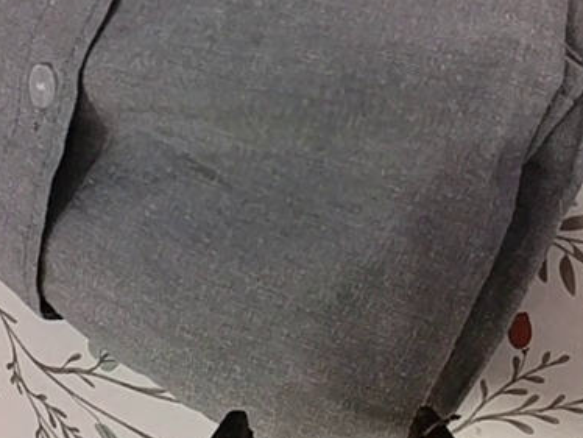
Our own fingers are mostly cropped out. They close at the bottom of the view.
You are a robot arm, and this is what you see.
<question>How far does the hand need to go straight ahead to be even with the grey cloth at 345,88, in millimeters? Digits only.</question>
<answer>39</answer>
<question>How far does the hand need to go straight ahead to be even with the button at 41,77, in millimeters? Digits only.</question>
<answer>63</answer>
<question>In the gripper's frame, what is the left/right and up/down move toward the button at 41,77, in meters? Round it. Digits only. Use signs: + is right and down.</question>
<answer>-0.08, -0.05</answer>
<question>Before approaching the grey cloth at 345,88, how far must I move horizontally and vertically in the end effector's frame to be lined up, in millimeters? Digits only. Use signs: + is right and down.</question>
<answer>3, -55</answer>
